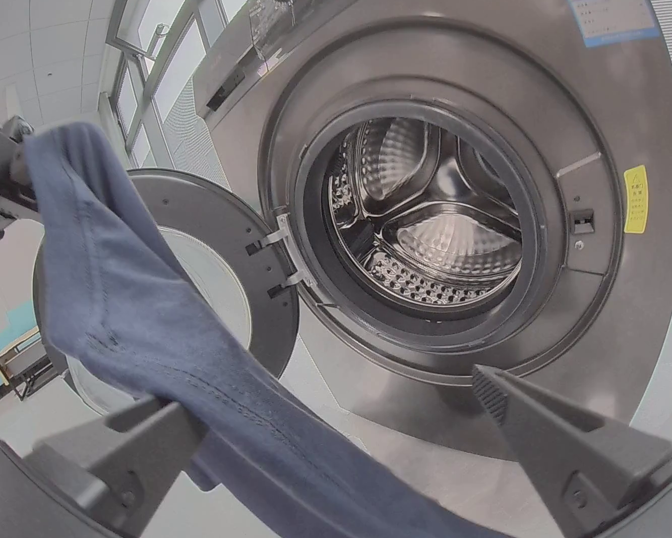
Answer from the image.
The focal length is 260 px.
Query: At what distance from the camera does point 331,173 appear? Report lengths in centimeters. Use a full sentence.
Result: Relative to the camera, point 331,173 sits at a depth of 37.2 cm.
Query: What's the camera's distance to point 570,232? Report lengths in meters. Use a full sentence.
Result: The camera is separated from point 570,232 by 0.174 m.
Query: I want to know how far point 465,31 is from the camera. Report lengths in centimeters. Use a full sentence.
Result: Measured from the camera, point 465,31 is 13.9 cm away.
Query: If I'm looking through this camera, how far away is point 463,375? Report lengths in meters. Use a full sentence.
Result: Point 463,375 lies at roughly 0.335 m from the camera.
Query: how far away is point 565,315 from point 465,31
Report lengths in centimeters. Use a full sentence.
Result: The Euclidean distance from point 465,31 to point 565,315 measures 27.7 cm.
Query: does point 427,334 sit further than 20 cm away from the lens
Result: yes
